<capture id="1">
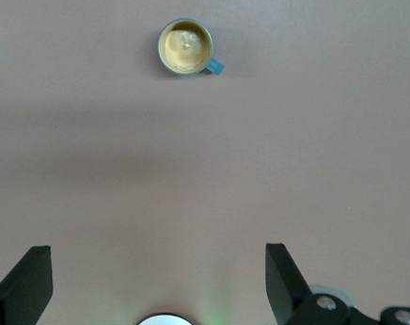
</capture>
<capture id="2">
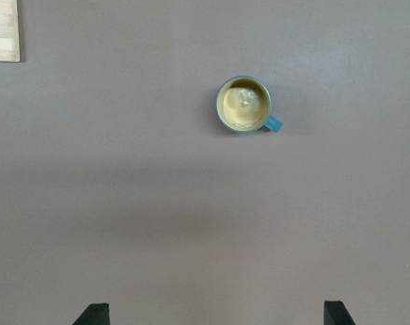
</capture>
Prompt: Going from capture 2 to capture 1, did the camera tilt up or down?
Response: down

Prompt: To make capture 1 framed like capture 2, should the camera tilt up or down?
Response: up

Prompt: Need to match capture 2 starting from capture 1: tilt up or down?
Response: up

